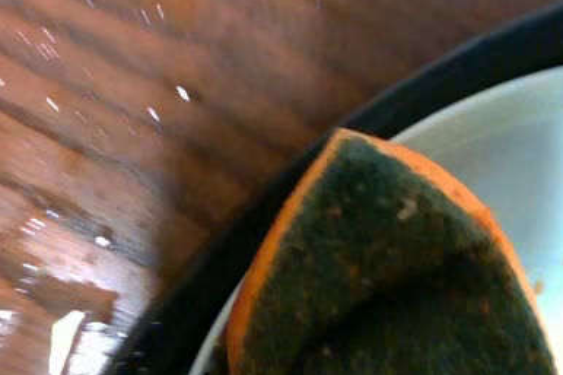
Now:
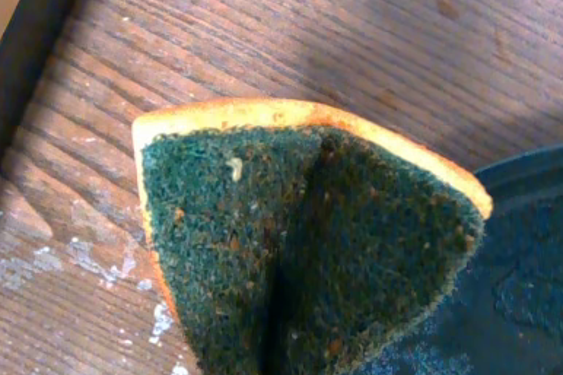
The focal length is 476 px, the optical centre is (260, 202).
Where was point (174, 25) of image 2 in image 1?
out of view
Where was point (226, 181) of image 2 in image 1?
moved
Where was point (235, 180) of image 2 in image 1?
moved
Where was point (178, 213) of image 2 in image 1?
moved
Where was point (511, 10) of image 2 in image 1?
out of view
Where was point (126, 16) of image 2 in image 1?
out of view
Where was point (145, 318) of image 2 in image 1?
out of view
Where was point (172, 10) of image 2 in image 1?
out of view
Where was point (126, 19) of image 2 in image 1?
out of view
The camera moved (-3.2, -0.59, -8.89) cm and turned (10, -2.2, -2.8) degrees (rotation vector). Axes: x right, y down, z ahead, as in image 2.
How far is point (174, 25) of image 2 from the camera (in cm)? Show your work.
Match in image 1: out of view, so can't triangulate
Depth by eye ≈ 20.1 cm
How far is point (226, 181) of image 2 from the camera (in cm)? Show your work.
Match in image 1: it moved, so can't triangulate
Depth by eye ≈ 7.2 cm
